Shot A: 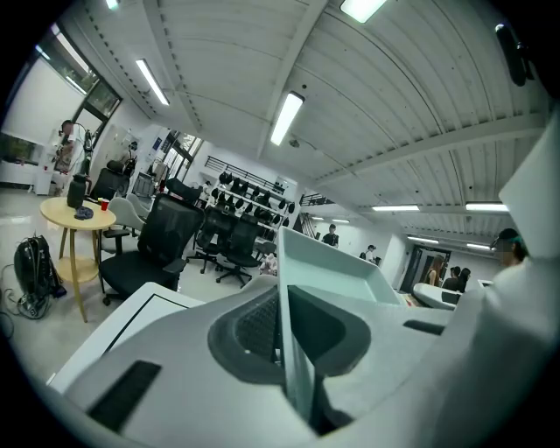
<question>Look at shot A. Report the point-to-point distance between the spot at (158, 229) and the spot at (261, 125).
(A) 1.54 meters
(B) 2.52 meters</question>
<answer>B</answer>
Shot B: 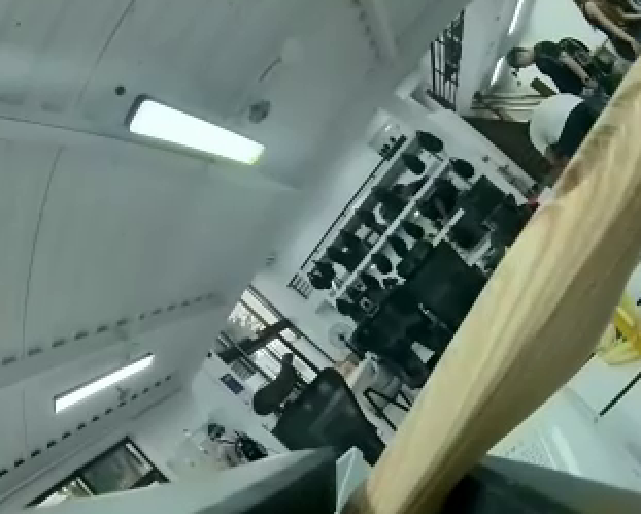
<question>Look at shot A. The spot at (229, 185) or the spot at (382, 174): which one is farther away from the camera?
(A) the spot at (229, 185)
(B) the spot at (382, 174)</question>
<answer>A</answer>
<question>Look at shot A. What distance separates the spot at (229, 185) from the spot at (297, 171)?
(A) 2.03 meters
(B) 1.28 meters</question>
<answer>A</answer>
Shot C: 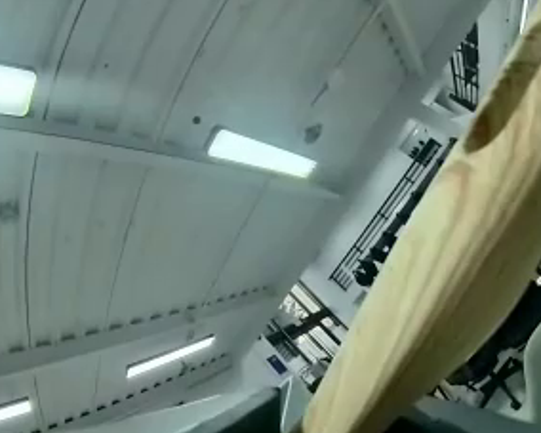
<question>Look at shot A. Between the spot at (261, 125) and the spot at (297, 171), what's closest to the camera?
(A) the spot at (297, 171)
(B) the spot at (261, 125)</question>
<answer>B</answer>
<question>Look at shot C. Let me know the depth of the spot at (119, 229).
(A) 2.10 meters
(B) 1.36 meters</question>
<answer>A</answer>
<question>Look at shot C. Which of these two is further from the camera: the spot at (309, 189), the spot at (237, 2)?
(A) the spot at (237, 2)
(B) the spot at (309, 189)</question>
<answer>B</answer>
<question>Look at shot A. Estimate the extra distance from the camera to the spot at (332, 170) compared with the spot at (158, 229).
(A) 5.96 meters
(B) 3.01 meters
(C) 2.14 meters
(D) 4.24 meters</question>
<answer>C</answer>
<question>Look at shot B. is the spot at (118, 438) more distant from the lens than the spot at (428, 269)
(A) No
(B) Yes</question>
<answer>B</answer>
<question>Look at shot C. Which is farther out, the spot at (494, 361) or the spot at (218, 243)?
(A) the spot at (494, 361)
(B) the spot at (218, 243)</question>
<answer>B</answer>
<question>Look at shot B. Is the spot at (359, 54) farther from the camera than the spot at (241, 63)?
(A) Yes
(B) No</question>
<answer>A</answer>
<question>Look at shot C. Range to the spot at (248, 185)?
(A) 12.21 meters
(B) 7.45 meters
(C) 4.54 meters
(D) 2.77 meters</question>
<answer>D</answer>
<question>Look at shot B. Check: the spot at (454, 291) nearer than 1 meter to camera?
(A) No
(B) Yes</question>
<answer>A</answer>
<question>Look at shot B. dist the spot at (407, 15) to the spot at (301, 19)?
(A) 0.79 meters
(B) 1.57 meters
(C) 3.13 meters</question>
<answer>B</answer>
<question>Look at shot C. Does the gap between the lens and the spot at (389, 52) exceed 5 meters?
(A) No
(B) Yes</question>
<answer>A</answer>
